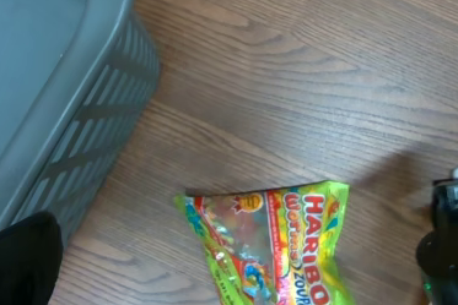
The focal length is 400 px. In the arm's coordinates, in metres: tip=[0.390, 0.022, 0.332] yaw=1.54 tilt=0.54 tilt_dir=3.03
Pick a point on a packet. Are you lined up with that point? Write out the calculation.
Packet: pixel (268, 230)
Going straight down, the gripper lands at: (250, 151)
Offset right in the image ≈ 0.018 m
Offset up in the image ≈ -0.074 m
Image right, in the arm's axes = (cos(yaw), sin(yaw)) = (cos(1.54), sin(1.54)) = (0.031, 1.000)
Image up, in the arm's axes = (-sin(yaw), cos(yaw)) = (-1.000, 0.031)
Move = offset right × image right + offset up × image up = 0.018 × (0.031, 1.000) + (-0.074) × (-1.000, 0.031) = (0.075, 0.016) m
Goal = tip + move = (0.390, 0.022) + (0.075, 0.016) = (0.465, 0.038) m
Distance to move = √(0.075² + 0.016²) = 0.077 m
Lined up (within 0.02 m)? 0.077 ≥ 0.02, so no
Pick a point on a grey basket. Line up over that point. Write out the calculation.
Grey basket: pixel (14, 59)
Going straight down, the gripper lands at: (250, 151)
Offset right in the image ≈ -0.260 m
Offset up in the image ≈ 0.097 m
Image right, in the arm's axes = (cos(yaw), sin(yaw)) = (cos(1.54), sin(1.54)) = (0.031, 1.000)
Image up, in the arm's axes = (-sin(yaw), cos(yaw)) = (-1.000, 0.031)
Move = offset right × image right + offset up × image up = -0.260 × (0.031, 1.000) + 0.097 × (-1.000, 0.031) = (-0.105, -0.257) m
Goal = tip + move = (0.390, 0.022) + (-0.105, -0.257) = (0.285, -0.235) m
Distance to move = √((-0.105)² + (-0.257)²) = 0.278 m
Lined up to begin with (within 0.02 m)? 0.278 ≥ 0.02, so no
